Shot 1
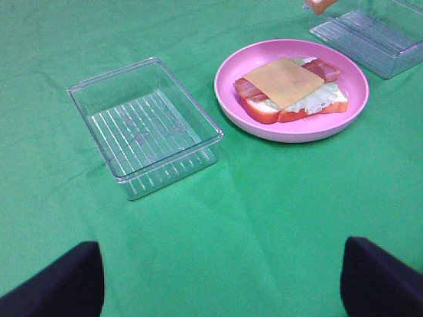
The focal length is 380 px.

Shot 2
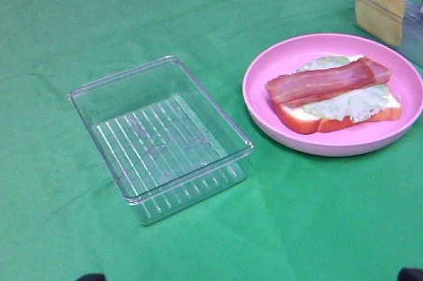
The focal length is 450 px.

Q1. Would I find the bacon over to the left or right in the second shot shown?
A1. right

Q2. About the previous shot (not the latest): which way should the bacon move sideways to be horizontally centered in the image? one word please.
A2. left

